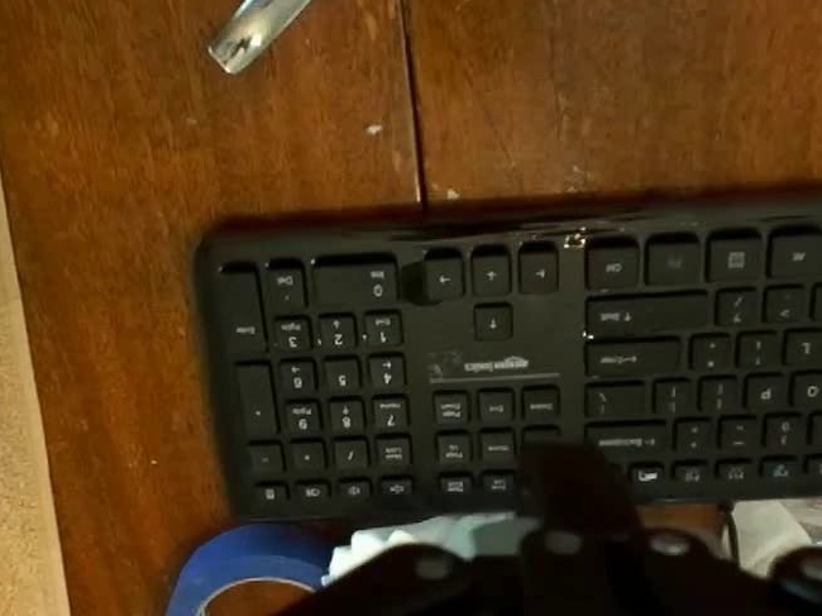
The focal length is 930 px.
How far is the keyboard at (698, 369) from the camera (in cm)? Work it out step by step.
Actual span ≈ 13.3 cm
Edge pixels: (691, 200), (705, 500)
Span in pixels = √((705 − 691)² + (500 − 200)²) = 300 px
Distance from the camera = focal length × actual span / span in pixels = 930 × 13.3 / 300 = 41.2 cm
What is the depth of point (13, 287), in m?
0.400
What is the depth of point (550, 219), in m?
0.371
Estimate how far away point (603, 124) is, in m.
0.360
